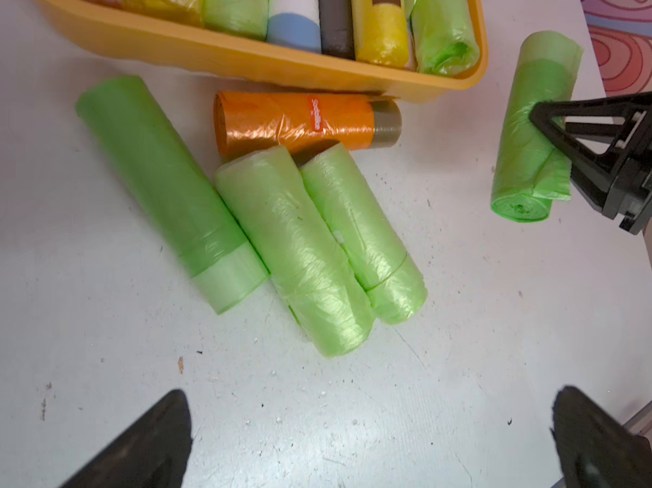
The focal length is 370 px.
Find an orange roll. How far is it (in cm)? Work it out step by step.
Location: (298, 120)
Endpoints: (307, 93), (307, 154)
Span in the image = 154 − 93 = 61 px
Real span ≈ 4.3 cm
Depth = focal length × real span / span in the image = 370 × 4.3 / 61 = 26.1 cm
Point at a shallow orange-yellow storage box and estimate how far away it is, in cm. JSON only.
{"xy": [116, 34], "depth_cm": 20.3}
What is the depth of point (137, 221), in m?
0.240
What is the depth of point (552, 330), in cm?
42.6
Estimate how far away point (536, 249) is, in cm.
43.8
